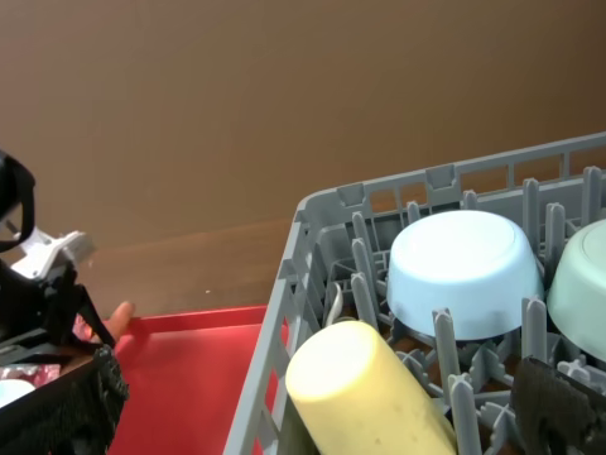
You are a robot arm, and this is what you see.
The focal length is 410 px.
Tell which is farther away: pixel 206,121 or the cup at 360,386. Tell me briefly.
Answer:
Pixel 206,121 is deeper.
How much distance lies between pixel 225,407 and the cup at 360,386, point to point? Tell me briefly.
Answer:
19.1 centimetres
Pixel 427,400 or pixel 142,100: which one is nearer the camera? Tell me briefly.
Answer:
Looks like pixel 427,400.
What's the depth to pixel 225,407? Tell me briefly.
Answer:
The camera is 34.6 centimetres from pixel 225,407.
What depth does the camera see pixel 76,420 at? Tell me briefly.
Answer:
Estimated at 7.9 centimetres.
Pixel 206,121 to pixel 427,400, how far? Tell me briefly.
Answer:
About 52.8 centimetres apart.
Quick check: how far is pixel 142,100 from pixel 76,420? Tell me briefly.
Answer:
My estimate is 63.8 centimetres.
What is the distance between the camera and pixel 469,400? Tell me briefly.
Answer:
The depth is 20.1 centimetres.
